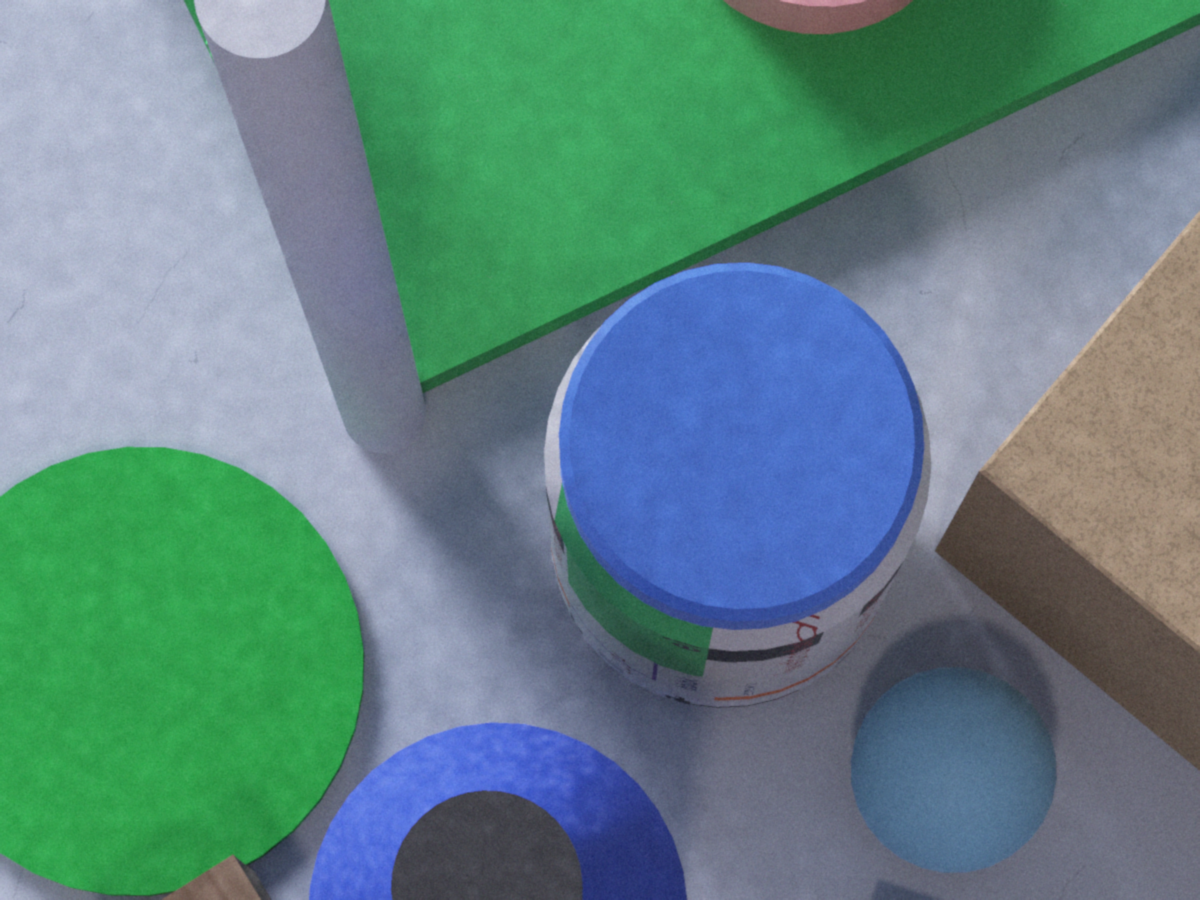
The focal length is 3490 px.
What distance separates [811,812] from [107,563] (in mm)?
161

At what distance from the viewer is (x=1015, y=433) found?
669mm

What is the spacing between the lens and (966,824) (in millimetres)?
709

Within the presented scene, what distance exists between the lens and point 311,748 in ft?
2.450

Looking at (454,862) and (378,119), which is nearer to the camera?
(454,862)

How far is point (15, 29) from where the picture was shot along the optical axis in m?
0.783

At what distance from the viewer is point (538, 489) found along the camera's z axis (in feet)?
2.500

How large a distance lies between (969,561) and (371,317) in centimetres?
16.1

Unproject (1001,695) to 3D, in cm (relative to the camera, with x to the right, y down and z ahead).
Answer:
(8.3, 5.1, 71.8)

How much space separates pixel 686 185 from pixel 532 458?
0.069 metres

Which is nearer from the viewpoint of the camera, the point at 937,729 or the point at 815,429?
the point at 815,429

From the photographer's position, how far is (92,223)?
77.4cm

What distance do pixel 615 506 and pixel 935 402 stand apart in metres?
0.140

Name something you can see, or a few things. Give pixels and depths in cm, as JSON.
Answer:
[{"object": "coaster", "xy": [165, 669], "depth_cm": 75.0}]

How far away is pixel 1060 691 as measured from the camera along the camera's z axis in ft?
2.471

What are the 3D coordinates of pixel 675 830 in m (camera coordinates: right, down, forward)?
(0.016, 0.082, 0.747)

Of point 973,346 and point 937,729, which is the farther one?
point 973,346

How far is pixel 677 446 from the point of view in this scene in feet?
2.127
